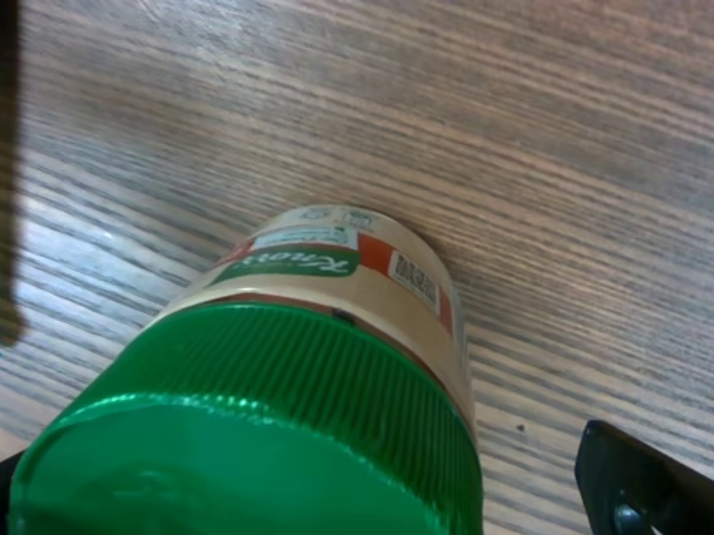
Need to know the nearer one: the spot at (88, 338) or the spot at (467, 442).

The spot at (467, 442)

Need to know the nearer one: the spot at (246, 336) or the spot at (140, 312).

The spot at (246, 336)

Need to know the nearer one: the spot at (640, 305) or the spot at (79, 317).

The spot at (640, 305)

What's the depth of the spot at (76, 341) in this frame? Roughly is fine.

Around 16 cm

how far is the spot at (140, 312) from the spot at (76, 341) in real life
Roughly is fine.

Around 3 cm

